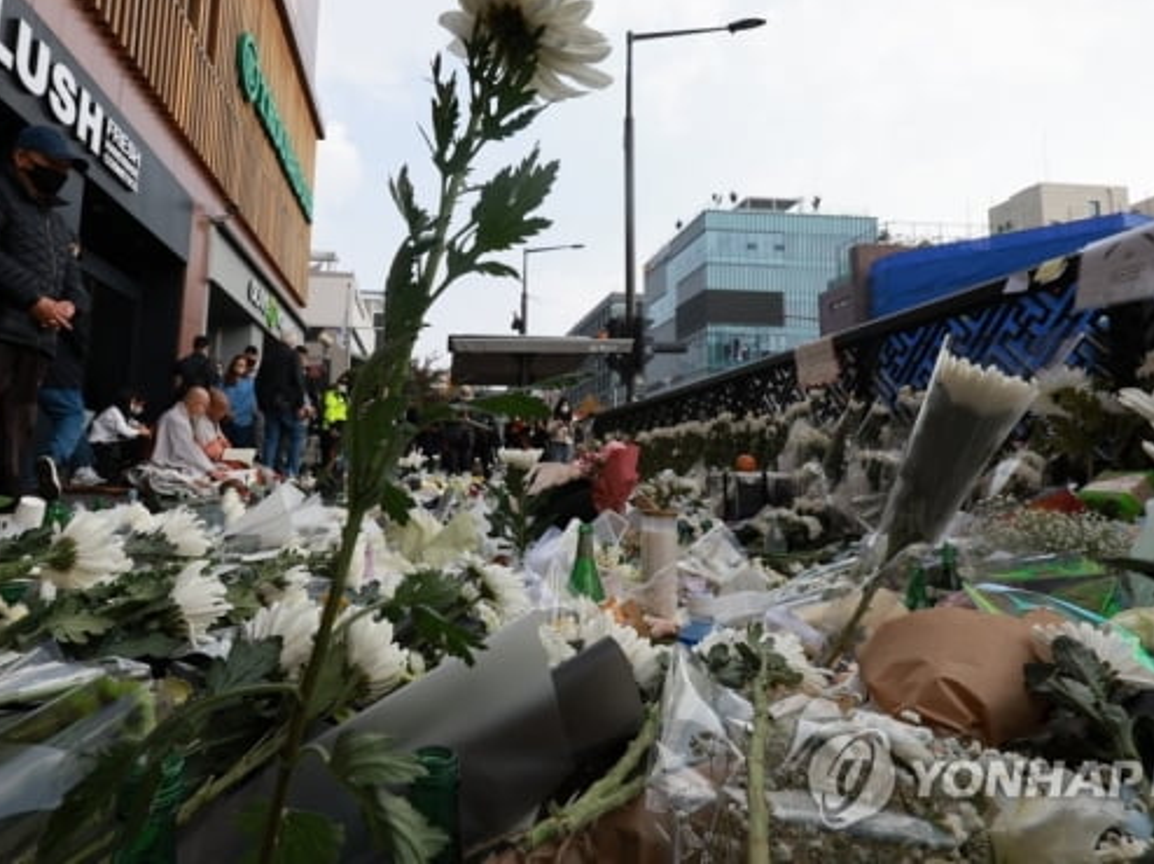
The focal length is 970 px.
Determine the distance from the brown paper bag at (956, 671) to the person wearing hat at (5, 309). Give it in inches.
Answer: 158.7 in
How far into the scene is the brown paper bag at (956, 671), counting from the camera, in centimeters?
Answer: 116.9 cm
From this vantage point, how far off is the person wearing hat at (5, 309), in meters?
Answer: 3.917 m
